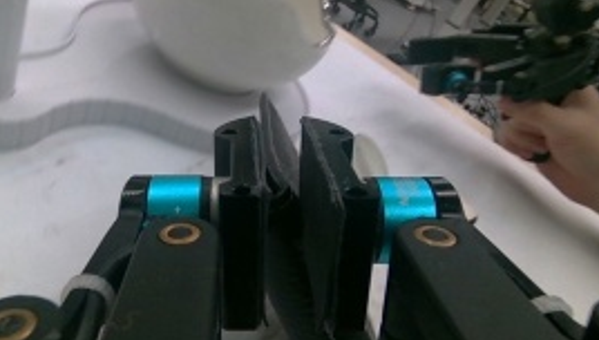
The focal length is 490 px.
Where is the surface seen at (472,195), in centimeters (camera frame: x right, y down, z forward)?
(13.5, 2.0, 40.4)

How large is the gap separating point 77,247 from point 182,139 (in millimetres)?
96

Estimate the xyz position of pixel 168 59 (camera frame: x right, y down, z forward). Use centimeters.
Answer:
(-7.8, -6.6, 28.1)

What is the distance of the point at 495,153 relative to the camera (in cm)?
51.6

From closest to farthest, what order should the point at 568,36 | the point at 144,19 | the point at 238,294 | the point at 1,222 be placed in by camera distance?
the point at 238,294 < the point at 1,222 < the point at 144,19 < the point at 568,36

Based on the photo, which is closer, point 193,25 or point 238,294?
point 238,294

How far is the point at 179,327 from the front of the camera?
0.05 m

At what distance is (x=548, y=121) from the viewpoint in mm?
386

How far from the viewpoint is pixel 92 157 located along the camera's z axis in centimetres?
22.3

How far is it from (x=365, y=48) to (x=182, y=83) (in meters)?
0.38

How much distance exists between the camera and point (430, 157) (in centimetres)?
42.5

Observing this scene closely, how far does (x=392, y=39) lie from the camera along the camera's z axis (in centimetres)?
331.2

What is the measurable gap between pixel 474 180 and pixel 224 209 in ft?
1.27

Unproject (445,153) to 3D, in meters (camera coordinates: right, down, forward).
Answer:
(0.128, -0.015, 0.450)

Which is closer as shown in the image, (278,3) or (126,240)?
(126,240)

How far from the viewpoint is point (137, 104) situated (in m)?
0.25

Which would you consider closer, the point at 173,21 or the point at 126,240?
the point at 126,240

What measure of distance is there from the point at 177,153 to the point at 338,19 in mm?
3003

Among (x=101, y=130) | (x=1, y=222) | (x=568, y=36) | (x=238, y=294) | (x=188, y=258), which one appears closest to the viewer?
(x=188, y=258)

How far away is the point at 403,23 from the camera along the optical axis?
12.217ft

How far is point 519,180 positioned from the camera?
0.49m

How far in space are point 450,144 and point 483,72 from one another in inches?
4.09

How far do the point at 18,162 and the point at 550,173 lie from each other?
393 mm
